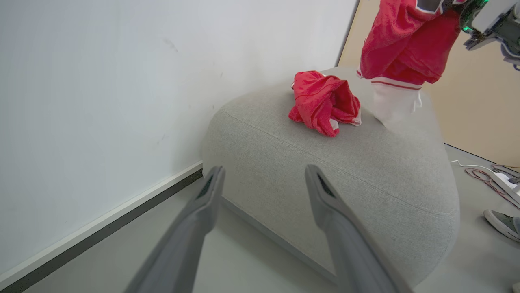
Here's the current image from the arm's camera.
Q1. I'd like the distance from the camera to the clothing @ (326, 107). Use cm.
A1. 38.1 cm.

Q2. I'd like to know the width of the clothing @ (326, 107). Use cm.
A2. 10.7 cm.

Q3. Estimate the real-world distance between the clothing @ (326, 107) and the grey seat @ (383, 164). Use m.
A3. 0.148 m.

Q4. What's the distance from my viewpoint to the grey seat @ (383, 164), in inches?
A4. 14.0 in.

